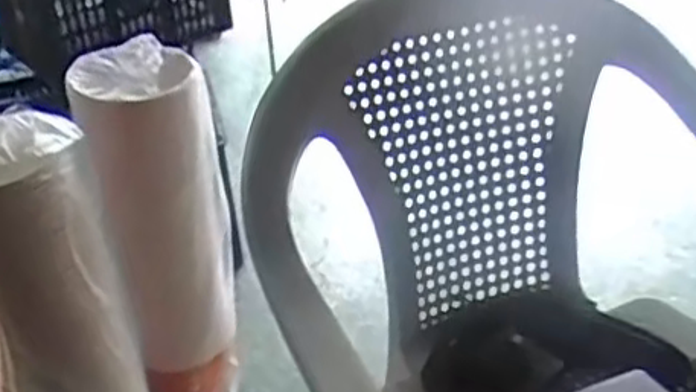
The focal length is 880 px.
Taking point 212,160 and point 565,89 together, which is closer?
point 565,89

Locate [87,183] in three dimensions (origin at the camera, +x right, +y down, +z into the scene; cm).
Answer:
(-30.8, -1.4, 103.8)

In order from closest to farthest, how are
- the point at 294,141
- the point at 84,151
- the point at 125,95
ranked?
the point at 294,141 < the point at 84,151 < the point at 125,95

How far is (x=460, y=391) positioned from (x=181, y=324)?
484 millimetres

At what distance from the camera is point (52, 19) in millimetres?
1698

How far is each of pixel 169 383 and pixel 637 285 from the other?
0.942 m

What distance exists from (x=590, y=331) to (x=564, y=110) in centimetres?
24.4

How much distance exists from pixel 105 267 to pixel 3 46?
1048 millimetres

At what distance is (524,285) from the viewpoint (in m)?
1.025

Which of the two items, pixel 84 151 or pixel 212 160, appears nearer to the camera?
pixel 84 151

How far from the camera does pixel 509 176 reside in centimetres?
98.0

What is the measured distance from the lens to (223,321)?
134.1cm

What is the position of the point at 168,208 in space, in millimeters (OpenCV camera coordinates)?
(-239, 16, 1170)

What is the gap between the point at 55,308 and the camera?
3.380 feet

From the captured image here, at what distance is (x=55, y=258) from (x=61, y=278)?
1.11 inches

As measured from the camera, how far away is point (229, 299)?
1.356 meters

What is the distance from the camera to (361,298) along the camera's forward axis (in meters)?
1.649

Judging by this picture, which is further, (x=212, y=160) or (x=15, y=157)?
(x=212, y=160)

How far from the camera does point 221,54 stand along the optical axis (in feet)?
7.685

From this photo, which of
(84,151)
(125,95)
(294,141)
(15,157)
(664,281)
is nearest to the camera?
(294,141)

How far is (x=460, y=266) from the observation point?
99.5cm

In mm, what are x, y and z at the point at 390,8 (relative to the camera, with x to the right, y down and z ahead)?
(40, -177, 830)

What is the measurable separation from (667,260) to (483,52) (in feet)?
3.061
